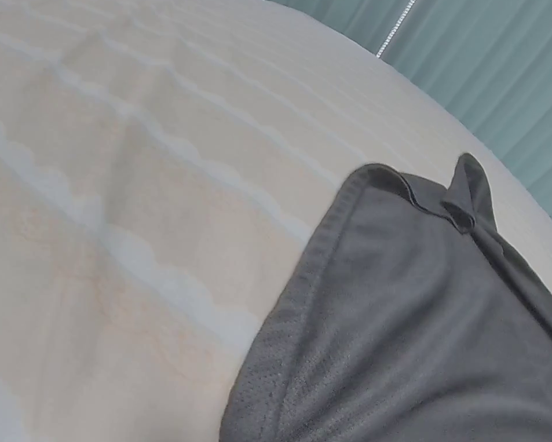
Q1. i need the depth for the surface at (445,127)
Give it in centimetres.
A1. approx. 70.3 centimetres

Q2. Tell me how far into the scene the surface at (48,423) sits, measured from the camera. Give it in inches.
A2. approx. 2.3 inches

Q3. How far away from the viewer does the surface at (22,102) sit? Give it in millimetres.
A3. approx. 141 millimetres

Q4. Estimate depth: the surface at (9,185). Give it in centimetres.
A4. approx. 10.4 centimetres

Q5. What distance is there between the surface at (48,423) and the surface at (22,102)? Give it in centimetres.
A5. approx. 17.6 centimetres

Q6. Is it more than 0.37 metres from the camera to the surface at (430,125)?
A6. yes

